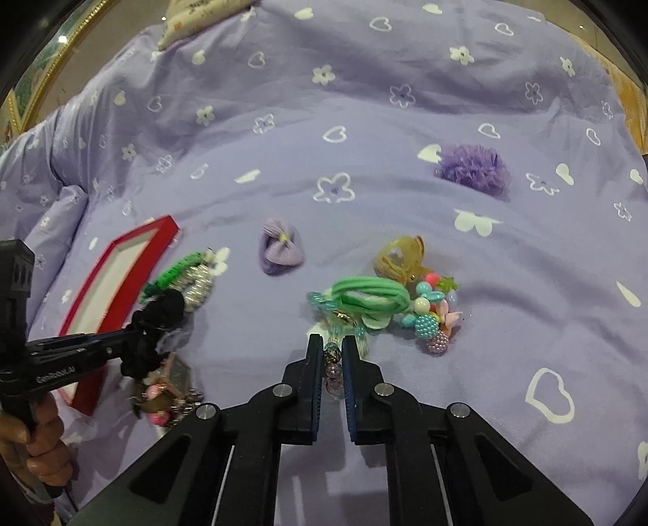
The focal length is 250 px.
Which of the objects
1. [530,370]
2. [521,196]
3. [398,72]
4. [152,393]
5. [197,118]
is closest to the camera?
[530,370]

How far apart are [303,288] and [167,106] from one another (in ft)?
1.726

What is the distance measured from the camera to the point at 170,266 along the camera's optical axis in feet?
0.839

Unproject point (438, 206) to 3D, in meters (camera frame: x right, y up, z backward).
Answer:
(0.094, 0.061, -0.195)

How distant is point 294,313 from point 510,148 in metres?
0.363

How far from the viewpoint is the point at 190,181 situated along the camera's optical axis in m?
0.367

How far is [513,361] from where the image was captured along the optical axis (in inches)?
4.27

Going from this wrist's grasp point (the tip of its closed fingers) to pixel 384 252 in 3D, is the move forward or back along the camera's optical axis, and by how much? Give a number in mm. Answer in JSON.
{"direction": "forward", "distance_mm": 26}

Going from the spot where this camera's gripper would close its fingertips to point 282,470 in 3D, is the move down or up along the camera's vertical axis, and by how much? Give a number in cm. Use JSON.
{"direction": "down", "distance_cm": 6.5}

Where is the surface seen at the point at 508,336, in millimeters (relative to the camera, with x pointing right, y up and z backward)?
(108, -35, -120)

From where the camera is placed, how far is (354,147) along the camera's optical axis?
299 mm

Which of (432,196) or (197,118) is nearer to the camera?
(432,196)

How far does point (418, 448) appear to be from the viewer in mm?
50

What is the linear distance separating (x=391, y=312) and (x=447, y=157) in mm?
190

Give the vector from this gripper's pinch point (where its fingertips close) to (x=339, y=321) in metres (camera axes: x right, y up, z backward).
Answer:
(0.005, 0.010, -0.019)

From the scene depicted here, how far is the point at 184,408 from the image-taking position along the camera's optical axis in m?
0.133

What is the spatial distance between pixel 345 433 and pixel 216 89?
574 mm

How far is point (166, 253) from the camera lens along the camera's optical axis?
281 millimetres

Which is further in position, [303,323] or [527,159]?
[527,159]

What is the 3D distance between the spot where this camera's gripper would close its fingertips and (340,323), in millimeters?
21

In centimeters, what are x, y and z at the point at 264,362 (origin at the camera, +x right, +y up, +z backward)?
(-4.2, -5.5, -15.2)

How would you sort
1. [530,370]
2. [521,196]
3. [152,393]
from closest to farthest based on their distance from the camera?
[530,370]
[152,393]
[521,196]

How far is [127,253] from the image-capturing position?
0.331 m

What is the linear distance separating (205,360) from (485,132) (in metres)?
0.450

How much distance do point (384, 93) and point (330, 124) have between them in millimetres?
109

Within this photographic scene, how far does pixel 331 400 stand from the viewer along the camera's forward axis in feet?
0.413

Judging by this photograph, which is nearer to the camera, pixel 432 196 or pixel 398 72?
pixel 432 196
